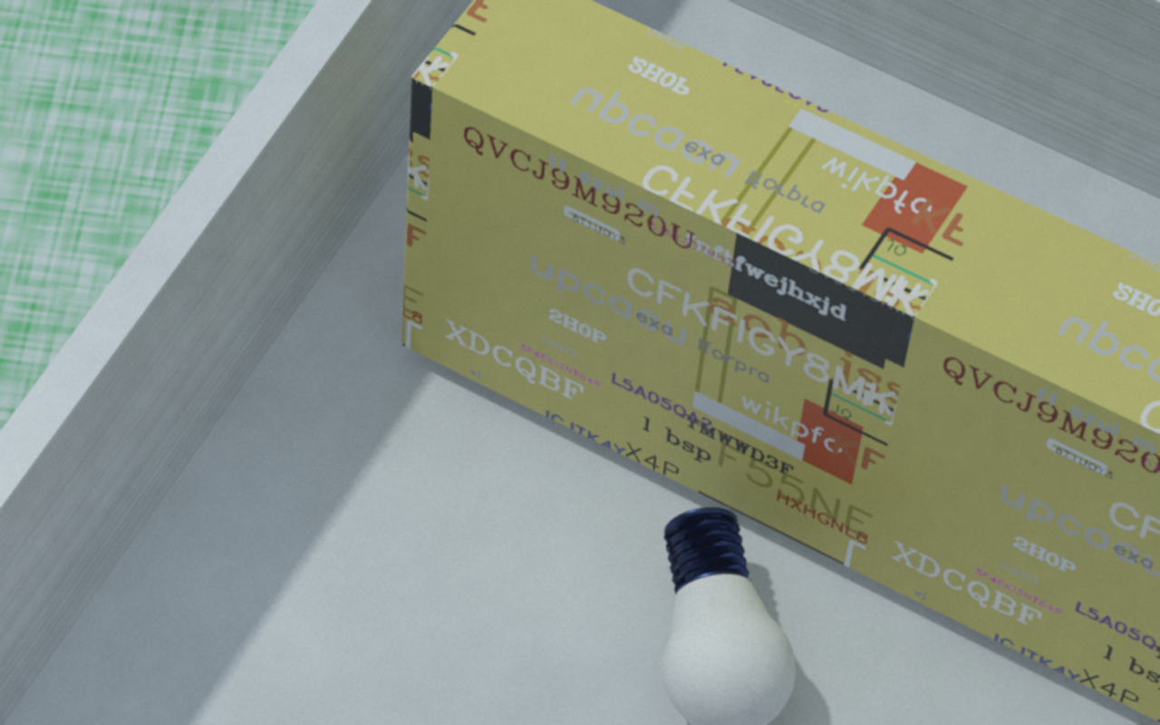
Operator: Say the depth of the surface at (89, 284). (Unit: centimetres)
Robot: 88.5 cm
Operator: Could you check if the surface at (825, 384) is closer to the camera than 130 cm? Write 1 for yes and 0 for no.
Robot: 1
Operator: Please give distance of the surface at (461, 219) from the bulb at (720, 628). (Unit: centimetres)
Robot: 10.4 cm
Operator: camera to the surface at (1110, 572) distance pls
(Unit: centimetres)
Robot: 78.9 cm
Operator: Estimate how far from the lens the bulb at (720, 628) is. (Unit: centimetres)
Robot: 80.5 cm
